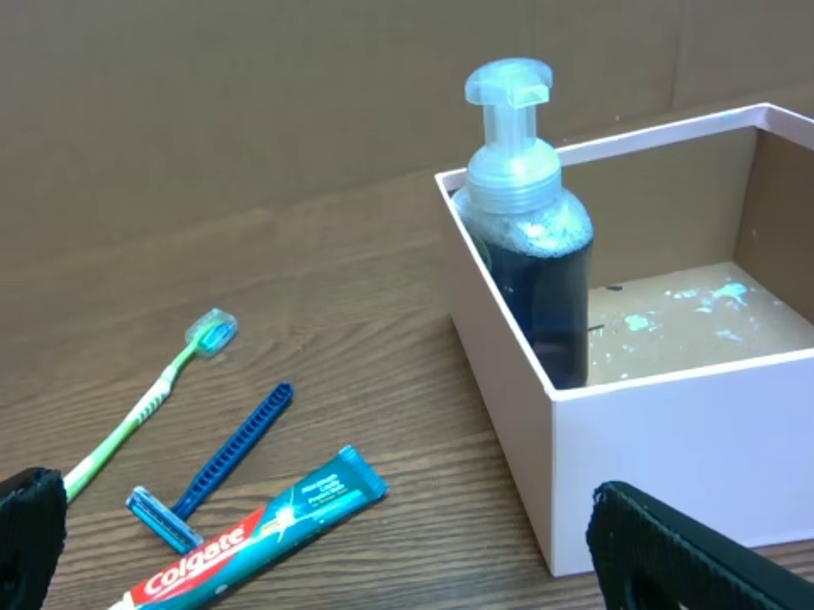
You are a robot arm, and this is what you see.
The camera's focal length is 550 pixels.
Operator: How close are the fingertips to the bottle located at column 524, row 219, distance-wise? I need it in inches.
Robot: 7.5 inches
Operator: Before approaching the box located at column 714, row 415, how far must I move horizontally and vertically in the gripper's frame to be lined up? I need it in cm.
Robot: right: 12.5 centimeters; down: 3.6 centimeters
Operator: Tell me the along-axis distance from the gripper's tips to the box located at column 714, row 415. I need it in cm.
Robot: 7.1 centimeters
